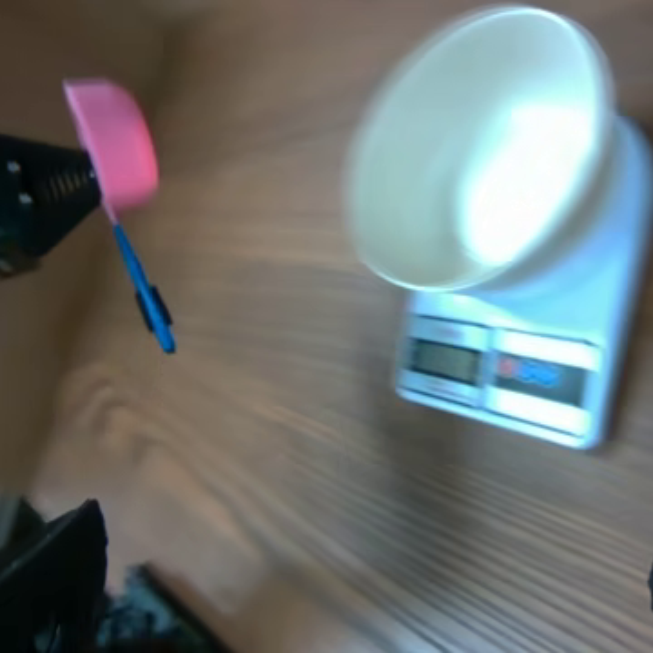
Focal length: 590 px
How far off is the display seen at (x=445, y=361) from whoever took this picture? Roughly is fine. 16 inches
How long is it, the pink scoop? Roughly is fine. 3 inches
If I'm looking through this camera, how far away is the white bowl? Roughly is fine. 16 inches
